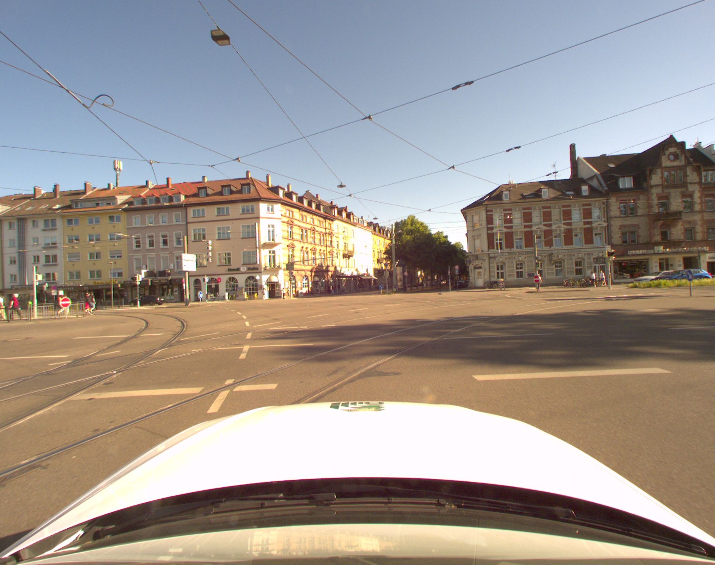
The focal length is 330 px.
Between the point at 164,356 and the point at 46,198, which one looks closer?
the point at 164,356

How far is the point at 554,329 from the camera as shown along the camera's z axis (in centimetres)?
893

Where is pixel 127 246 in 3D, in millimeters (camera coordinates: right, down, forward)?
(-34850, -5379, 49299)

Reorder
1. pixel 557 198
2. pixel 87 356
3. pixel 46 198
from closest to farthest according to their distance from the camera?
pixel 87 356, pixel 557 198, pixel 46 198

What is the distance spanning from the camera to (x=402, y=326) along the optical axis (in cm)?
1064

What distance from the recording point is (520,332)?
873 cm

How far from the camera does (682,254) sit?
41702 mm

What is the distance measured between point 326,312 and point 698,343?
1306cm

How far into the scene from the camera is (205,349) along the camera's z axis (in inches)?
323

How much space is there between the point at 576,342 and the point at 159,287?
5441cm

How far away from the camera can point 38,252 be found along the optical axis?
50709 millimetres

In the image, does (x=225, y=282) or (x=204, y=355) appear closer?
(x=204, y=355)

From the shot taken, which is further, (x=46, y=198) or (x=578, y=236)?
(x=46, y=198)

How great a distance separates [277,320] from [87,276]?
52716mm

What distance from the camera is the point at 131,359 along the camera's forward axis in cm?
731

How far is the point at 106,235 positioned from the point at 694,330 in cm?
6292

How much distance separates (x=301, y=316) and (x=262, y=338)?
239 inches

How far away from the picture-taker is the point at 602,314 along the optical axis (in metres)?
11.5

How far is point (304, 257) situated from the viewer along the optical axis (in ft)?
181

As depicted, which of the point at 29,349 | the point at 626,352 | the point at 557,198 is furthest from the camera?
the point at 557,198

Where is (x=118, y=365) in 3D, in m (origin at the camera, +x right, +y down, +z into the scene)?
(-4.98, 1.69, 6.80)

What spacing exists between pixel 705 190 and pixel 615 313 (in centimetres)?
4761

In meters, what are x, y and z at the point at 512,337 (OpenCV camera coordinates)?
(3.72, 1.31, 8.05)
